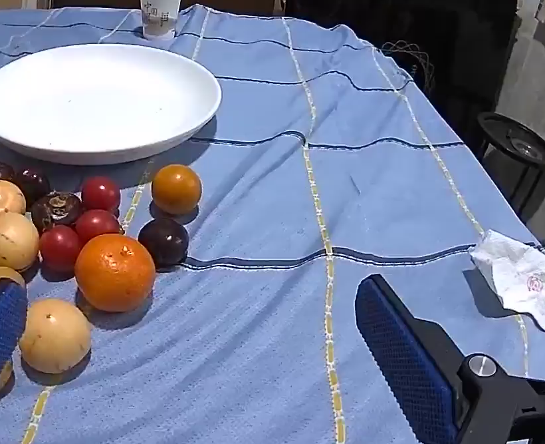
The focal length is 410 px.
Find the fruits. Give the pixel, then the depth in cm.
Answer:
(32, 237), 22.3 cm

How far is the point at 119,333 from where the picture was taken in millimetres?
221

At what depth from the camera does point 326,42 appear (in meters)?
0.702

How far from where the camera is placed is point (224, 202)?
325 millimetres

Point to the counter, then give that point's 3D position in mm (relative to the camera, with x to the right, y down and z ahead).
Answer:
(324,191), at (47, -26, 362)

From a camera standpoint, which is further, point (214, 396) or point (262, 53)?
point (262, 53)

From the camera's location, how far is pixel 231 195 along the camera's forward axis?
33.2 centimetres

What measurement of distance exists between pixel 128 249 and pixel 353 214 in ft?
0.621

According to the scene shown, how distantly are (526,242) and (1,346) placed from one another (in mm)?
402

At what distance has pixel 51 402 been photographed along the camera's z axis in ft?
0.576

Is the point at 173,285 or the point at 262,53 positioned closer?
the point at 173,285

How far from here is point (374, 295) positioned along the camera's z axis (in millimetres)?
107

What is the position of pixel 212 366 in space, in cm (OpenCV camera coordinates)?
(-3.1, 8.1, 21.8)

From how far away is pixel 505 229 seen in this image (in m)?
0.349

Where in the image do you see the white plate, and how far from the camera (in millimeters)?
(98, 104), 395 millimeters

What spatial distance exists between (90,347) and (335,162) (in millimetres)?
284

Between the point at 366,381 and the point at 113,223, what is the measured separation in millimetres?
188

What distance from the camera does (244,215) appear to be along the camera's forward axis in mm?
322

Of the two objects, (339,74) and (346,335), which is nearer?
(346,335)

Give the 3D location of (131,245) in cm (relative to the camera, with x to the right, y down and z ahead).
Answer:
(-8.0, 1.5, 22.5)
